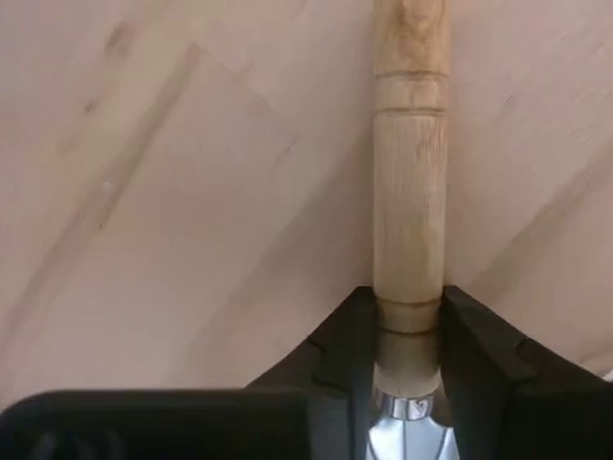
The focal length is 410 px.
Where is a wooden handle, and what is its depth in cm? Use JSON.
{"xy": [410, 19], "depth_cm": 8.8}
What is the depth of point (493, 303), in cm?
11.0
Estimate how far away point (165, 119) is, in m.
0.11
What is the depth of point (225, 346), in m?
0.12
